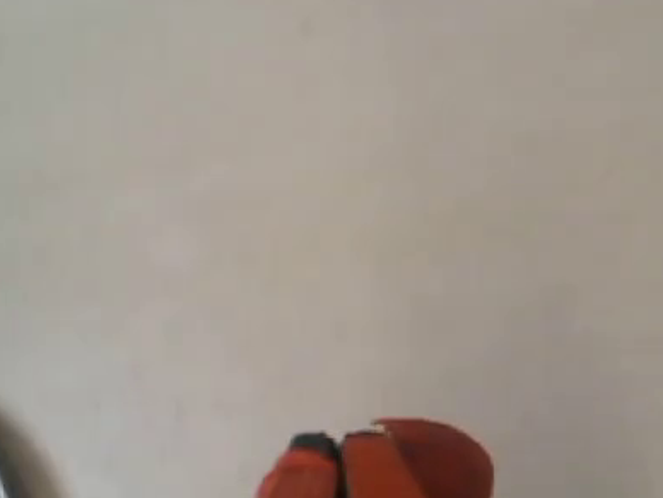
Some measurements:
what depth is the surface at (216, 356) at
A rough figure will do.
37 centimeters.
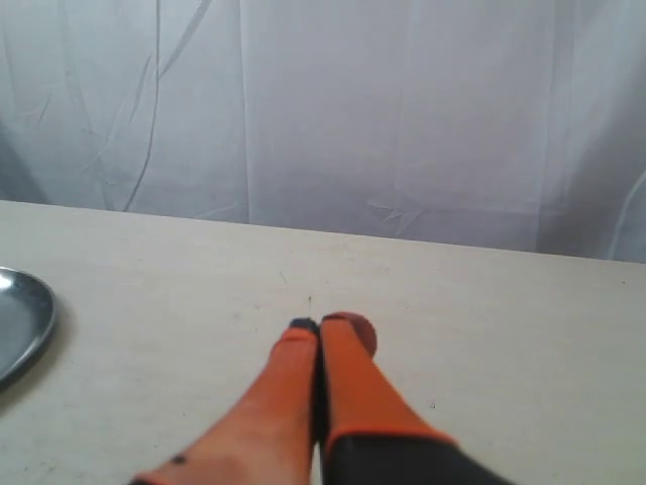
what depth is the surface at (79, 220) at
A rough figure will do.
73 centimeters.
